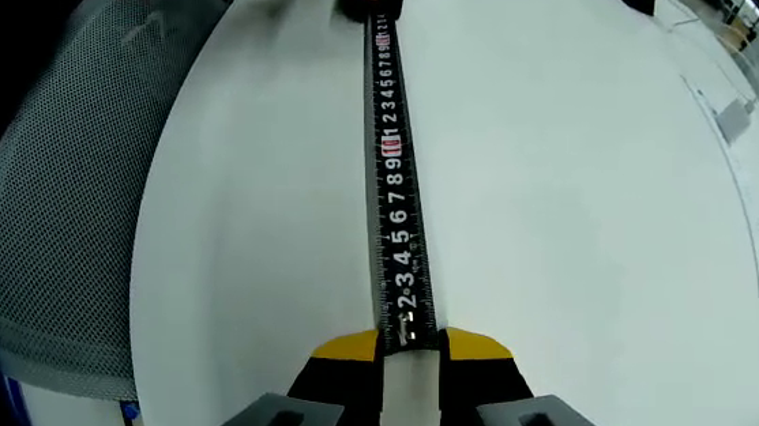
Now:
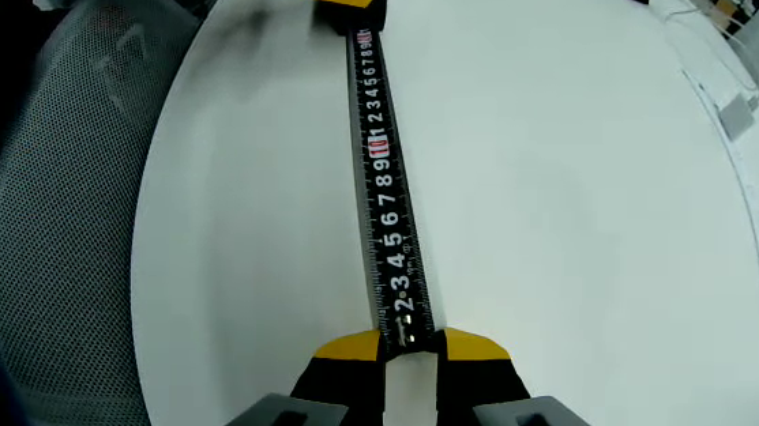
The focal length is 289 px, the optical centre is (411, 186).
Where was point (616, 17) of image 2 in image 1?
[623, 29]
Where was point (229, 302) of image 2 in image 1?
[231, 268]
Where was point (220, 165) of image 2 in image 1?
[235, 139]
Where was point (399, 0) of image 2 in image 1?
[416, 2]
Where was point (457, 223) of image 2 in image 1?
[458, 205]
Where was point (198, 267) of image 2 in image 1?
[204, 233]
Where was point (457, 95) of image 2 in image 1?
[464, 90]
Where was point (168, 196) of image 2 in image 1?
[181, 166]
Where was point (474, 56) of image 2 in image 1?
[483, 56]
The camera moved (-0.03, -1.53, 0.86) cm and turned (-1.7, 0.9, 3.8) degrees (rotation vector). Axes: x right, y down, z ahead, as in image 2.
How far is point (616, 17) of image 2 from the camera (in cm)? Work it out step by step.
Match in image 1: (623, 29)
Lens distortion: too large to triangulate
Depth by eye ≈ 22.8 cm
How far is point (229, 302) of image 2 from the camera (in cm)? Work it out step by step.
Match in image 1: (231, 268)
Lens distortion: too large to triangulate
Depth by eye ≈ 12.9 cm
